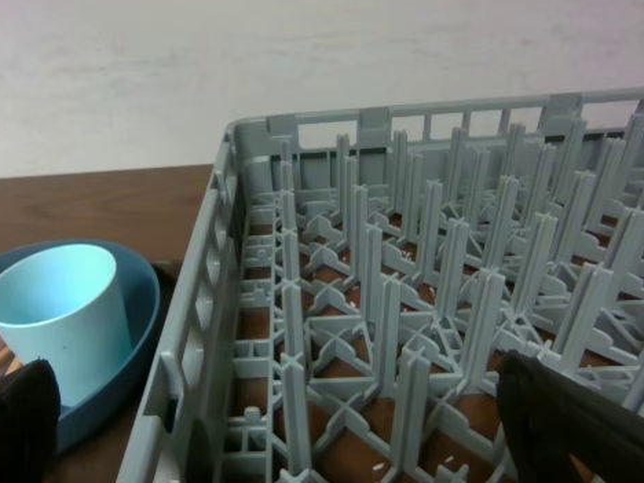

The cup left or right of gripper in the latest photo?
Left
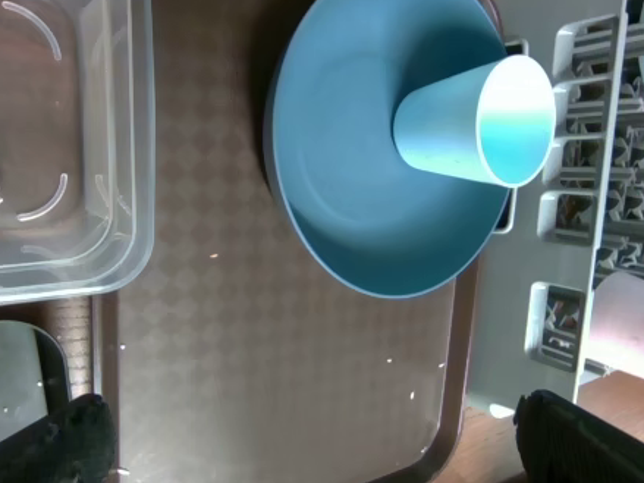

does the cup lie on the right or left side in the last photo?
Right
